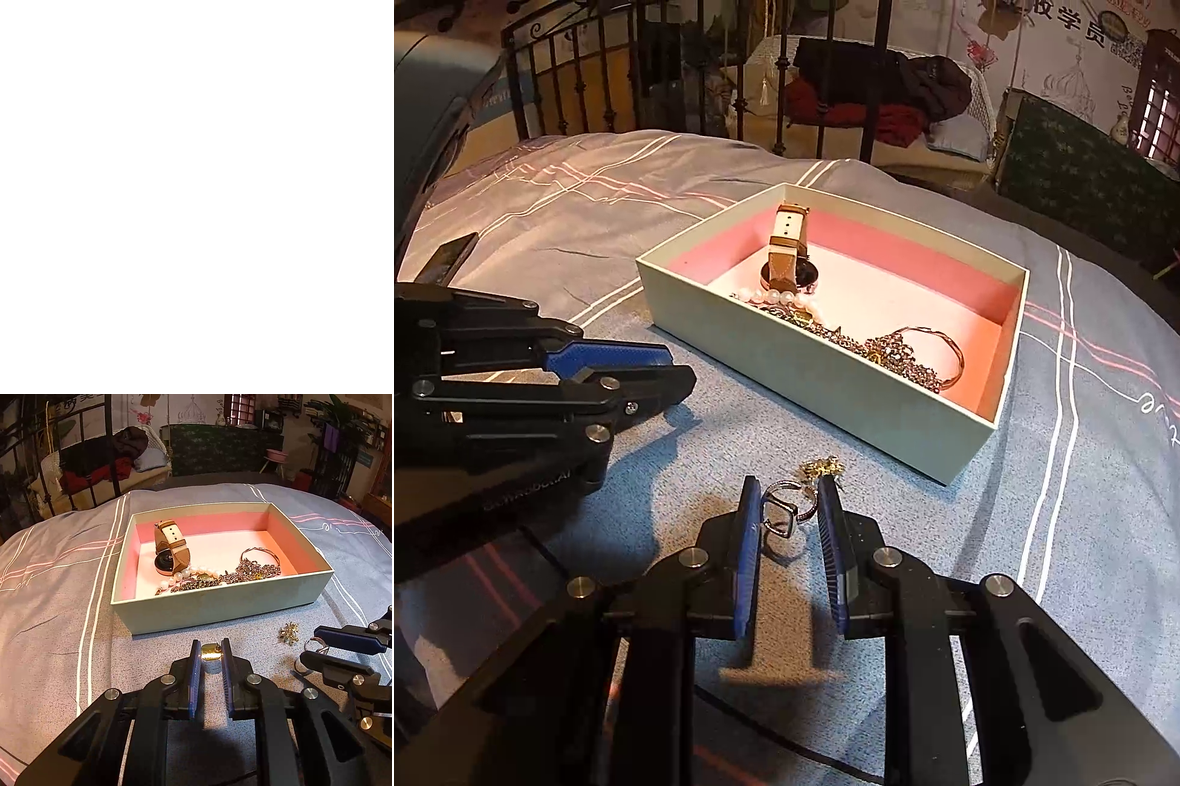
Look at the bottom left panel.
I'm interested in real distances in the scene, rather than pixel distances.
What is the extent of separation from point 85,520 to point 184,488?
24.6 centimetres

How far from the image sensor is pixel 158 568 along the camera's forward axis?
21.3 centimetres

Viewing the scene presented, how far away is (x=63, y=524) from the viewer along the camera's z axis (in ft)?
1.138

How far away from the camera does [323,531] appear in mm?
281

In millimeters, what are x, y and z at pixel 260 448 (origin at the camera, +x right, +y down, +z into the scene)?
(926, -2200, 2094)

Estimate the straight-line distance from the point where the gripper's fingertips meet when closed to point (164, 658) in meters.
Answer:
0.045

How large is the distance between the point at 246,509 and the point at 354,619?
20.7 cm

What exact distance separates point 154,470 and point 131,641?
4.628 feet

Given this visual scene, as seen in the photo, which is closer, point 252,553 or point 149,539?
point 252,553

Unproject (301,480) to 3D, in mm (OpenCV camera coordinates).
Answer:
(1135, -1241, 1557)

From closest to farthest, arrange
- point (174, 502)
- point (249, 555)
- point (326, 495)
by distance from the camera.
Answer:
point (249, 555), point (174, 502), point (326, 495)

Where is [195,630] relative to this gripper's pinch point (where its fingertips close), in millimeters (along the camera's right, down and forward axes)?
(-11, -4, 36)

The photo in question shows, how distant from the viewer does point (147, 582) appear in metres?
0.208

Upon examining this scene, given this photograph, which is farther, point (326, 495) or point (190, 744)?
point (326, 495)

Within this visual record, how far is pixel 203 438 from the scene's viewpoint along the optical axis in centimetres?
178.0

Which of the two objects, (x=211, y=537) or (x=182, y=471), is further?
(x=182, y=471)

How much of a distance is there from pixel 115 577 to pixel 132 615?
3.5 cm

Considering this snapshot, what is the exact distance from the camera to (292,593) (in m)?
0.155

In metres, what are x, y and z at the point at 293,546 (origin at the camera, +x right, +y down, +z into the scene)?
(0.121, -0.057, 0.205)

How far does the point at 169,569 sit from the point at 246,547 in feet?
0.359

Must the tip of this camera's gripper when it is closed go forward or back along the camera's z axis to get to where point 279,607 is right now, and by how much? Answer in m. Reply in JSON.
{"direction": "forward", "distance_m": 0.040}

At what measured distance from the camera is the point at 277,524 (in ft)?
0.763

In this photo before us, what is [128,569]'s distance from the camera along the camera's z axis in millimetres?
185

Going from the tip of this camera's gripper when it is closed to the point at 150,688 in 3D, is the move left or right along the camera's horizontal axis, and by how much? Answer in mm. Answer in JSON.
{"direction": "left", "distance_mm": 32}

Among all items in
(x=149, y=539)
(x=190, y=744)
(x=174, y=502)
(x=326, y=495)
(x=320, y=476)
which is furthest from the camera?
(x=326, y=495)

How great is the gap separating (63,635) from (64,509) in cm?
129.4

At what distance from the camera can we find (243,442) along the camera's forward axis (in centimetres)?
197.2
